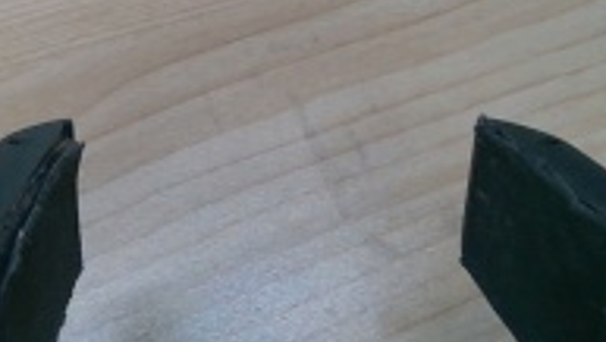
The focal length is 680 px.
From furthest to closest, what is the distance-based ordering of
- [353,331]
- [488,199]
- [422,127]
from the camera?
[422,127]
[353,331]
[488,199]

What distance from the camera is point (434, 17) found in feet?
0.565

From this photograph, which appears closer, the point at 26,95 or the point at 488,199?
the point at 488,199

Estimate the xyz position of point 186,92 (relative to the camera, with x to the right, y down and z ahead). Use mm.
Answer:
(-27, -18, 158)

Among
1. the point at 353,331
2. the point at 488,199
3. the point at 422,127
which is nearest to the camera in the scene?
the point at 488,199

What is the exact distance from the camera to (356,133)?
0.512 ft

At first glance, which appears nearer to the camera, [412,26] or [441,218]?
[441,218]

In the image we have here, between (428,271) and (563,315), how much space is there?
0.193 feet

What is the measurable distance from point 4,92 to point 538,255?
0.401ft

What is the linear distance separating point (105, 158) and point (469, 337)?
83 millimetres

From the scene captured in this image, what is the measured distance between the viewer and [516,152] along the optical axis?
92 mm

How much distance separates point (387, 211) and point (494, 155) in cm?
5.3

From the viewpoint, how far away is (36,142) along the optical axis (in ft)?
0.287

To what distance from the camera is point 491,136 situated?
0.098 metres

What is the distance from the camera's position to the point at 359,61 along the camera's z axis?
0.165m

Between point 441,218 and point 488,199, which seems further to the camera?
point 441,218

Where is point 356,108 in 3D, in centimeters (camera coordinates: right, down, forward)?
(1.2, -1.5, 15.9)

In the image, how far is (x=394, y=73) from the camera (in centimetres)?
16.4

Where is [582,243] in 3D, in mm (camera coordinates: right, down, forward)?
(30, 8, 80)

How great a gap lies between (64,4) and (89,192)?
0.054 meters

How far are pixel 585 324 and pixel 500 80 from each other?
0.093m

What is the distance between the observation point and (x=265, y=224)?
14.5cm

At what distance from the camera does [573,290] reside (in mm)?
83
